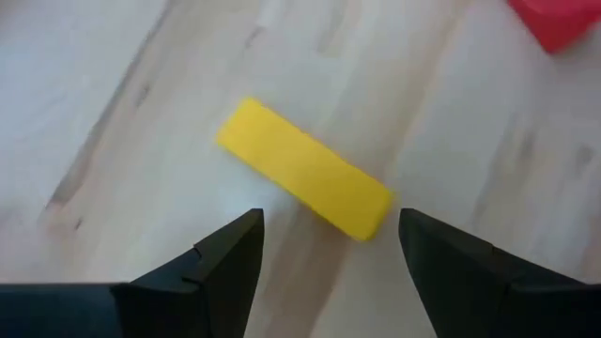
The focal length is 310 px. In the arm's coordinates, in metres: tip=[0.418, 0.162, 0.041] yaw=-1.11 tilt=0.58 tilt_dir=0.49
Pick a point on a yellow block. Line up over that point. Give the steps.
Yellow block: at (305, 180)
Spot straight below the gripper: (329, 227)
Gap right in the image ~ -0.009 m
Gap up in the image ~ 0.018 m
Image right, in the arm's axes = (cos(yaw), sin(yaw)) = (cos(-1.11), sin(-1.11)) = (0.445, -0.896)
Image up, in the arm's axes = (-sin(yaw), cos(yaw)) = (0.896, 0.445)
Move = gap right * image right + gap up * image up = -0.009 * (0.445, -0.896) + 0.018 * (0.896, 0.445) = (0.012, 0.016) m
New position = tip + move = (0.418, 0.162) + (0.012, 0.016) = (0.430, 0.178) m
Length of the move = sqrt(0.012**2 + 0.016**2) = 0.02000 m
Lined up already (within 0.02 m)? 0.02000 >= 0.02, so no
